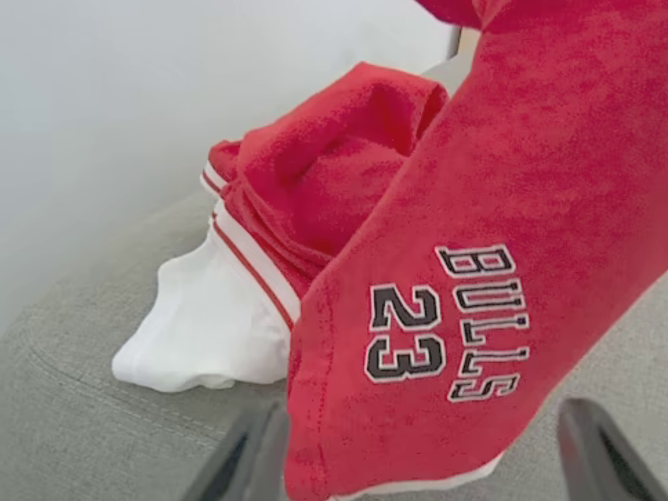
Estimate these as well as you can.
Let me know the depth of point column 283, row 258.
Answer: The camera is 0.362m from point column 283, row 258.
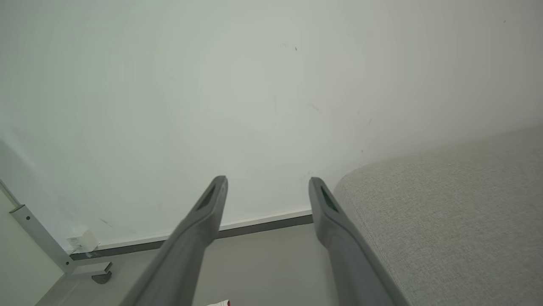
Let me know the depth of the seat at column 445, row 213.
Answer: The camera is 0.258m from the seat at column 445, row 213.
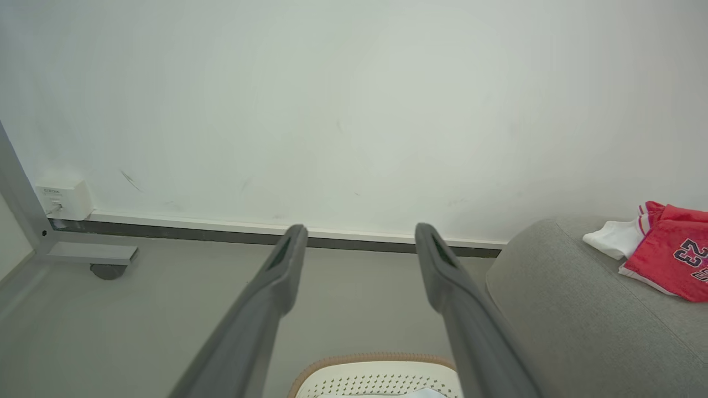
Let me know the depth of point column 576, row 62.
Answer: The camera is 0.587m from point column 576, row 62.
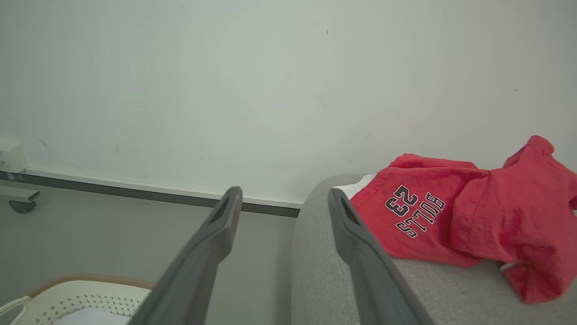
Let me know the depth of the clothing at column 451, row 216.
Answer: The camera is 0.241m from the clothing at column 451, row 216.
